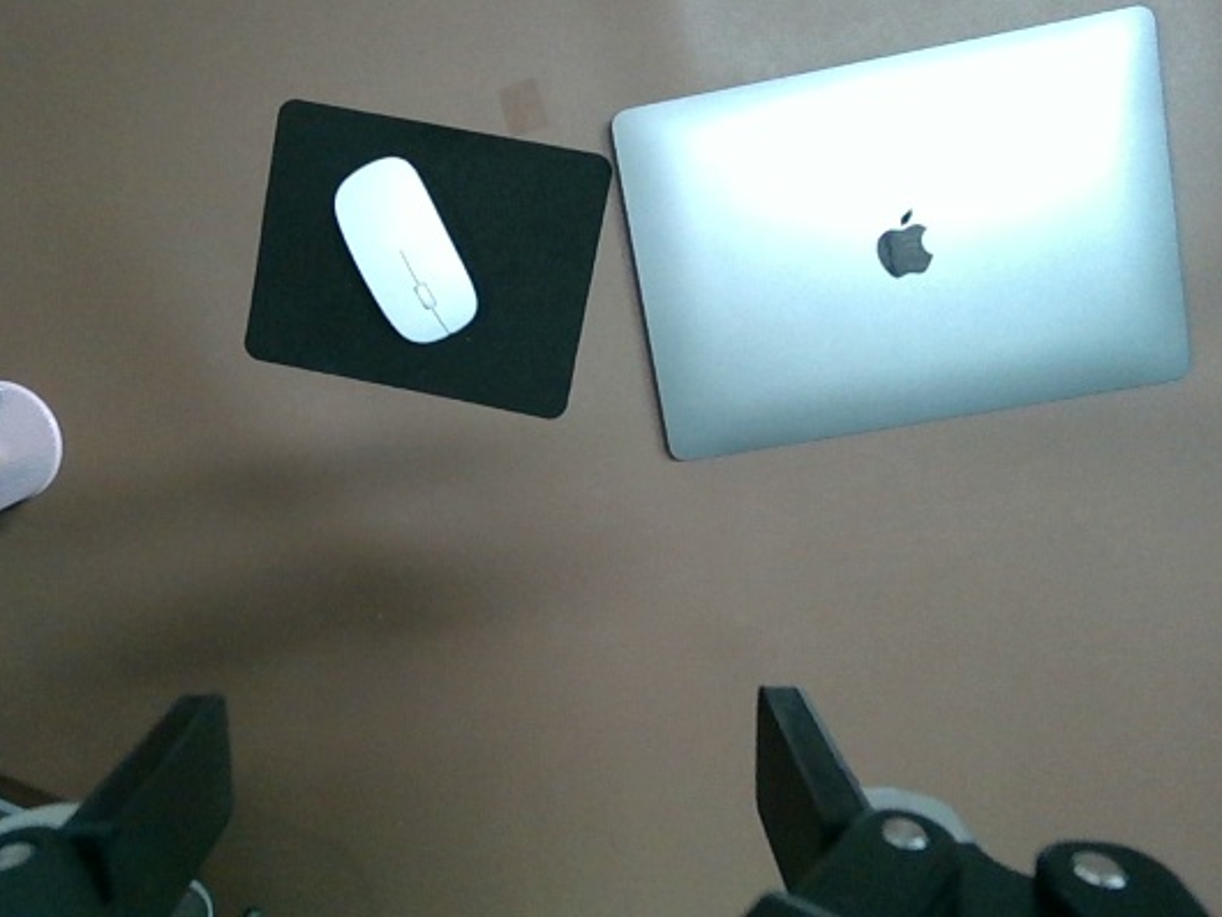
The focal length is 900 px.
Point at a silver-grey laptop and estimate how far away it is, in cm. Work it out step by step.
Pixel: (913, 236)
Opposite edges: (640, 279), (1170, 190)
Size in pixels = sqrt((1170 - 640)^2 + (279 - 190)^2) = 537 px
Real size: about 30.1 cm
Distance = focal length * real size / size in pixels = 900 * 30.1 / 537 = 50.4 cm
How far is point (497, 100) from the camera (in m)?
0.529
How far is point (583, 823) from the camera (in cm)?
58.7
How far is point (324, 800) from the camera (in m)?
0.602
